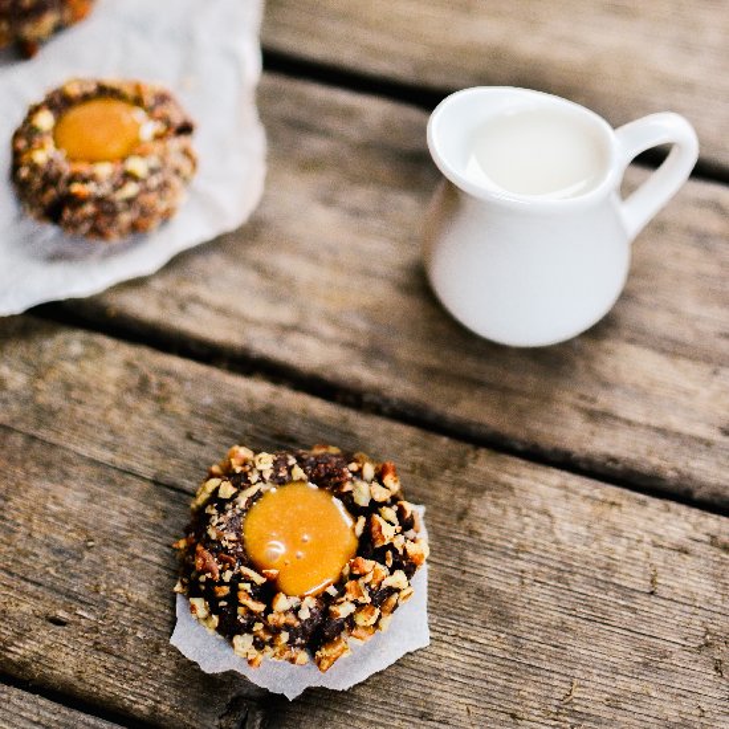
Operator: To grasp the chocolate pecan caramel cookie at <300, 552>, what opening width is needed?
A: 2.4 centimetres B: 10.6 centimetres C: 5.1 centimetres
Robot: C
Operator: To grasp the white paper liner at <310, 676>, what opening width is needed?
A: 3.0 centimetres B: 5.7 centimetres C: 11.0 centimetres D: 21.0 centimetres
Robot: B
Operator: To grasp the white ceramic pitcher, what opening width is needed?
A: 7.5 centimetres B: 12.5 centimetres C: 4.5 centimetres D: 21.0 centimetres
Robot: A
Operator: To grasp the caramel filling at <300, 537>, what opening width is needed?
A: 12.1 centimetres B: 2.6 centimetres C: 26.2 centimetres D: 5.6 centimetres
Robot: B
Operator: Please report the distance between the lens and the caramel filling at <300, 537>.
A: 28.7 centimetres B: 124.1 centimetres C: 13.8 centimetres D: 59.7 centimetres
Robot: A
